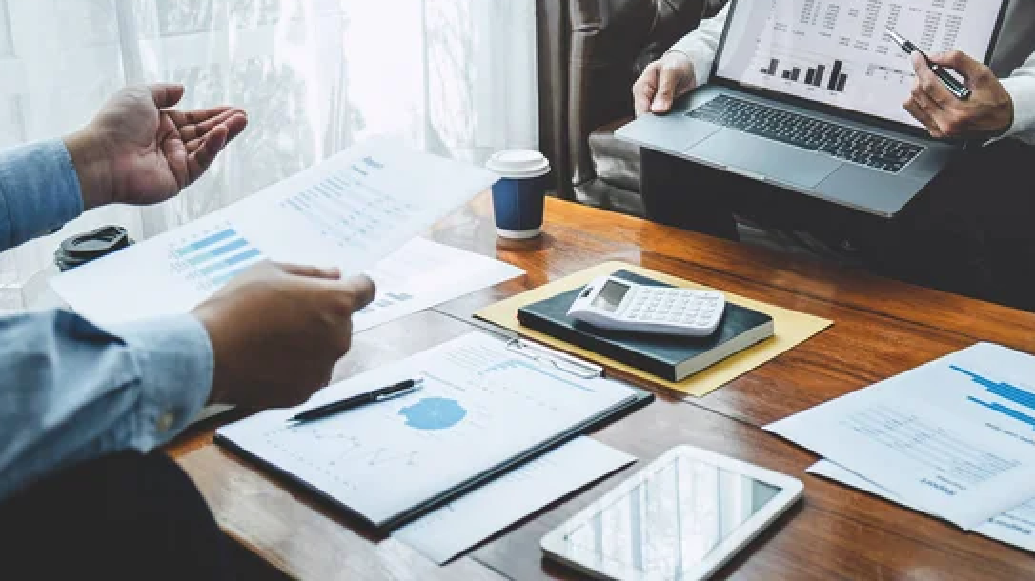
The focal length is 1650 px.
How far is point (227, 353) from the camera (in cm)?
111.1
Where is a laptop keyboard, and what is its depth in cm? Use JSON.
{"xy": [809, 134], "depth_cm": 177.7}
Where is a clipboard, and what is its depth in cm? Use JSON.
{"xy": [429, 475], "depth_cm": 119.9}
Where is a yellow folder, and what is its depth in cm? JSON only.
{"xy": [694, 383], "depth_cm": 134.2}
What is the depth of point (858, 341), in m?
1.43
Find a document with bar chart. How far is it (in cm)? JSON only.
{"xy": [300, 231], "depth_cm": 134.6}
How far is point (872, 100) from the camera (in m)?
1.79
